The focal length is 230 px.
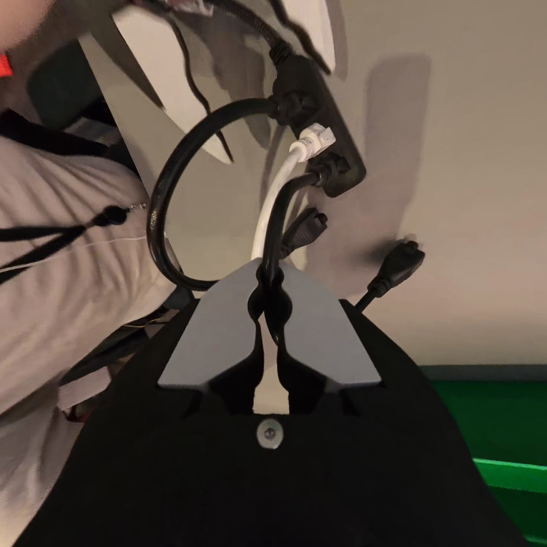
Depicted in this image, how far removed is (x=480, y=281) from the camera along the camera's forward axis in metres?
0.239

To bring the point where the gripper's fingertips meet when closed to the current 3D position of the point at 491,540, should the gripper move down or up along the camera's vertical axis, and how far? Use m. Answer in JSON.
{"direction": "down", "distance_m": 0.051}

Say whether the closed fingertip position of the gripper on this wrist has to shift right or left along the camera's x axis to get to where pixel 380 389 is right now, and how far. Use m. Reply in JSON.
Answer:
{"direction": "right", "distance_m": 0.031}

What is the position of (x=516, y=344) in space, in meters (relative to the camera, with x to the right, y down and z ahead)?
(0.265, 0.077, 0.250)

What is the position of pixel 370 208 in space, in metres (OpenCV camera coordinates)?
(0.104, -0.069, 0.245)

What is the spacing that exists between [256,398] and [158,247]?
37.6 centimetres

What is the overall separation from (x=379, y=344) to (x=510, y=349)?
29.5cm

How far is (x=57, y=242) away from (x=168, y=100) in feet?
0.884

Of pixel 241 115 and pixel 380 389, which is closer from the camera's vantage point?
pixel 380 389

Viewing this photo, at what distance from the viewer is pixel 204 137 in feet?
0.398

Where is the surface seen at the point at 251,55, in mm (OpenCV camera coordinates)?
(-22, -215, 227)

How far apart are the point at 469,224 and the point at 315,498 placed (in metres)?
0.274

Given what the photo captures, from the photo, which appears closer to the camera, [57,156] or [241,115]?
[241,115]

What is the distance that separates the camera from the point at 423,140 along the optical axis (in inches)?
8.31

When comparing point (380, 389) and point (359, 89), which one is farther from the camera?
point (359, 89)

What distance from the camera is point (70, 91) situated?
1.357 feet

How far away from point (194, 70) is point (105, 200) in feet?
0.779

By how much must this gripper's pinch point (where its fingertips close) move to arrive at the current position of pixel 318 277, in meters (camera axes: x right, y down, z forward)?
(0.059, 0.011, 0.147)

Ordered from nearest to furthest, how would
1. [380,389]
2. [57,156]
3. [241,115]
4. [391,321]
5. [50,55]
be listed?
[380,389], [241,115], [391,321], [57,156], [50,55]

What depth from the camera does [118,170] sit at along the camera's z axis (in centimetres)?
41.1

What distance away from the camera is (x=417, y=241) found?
24.3 cm

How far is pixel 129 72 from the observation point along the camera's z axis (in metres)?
0.134

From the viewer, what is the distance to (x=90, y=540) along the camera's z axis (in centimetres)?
3.7

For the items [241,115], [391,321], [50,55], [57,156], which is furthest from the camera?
[50,55]

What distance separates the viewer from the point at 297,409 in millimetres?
363

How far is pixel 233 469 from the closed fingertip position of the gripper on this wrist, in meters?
0.110

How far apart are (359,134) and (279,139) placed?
3.20 inches
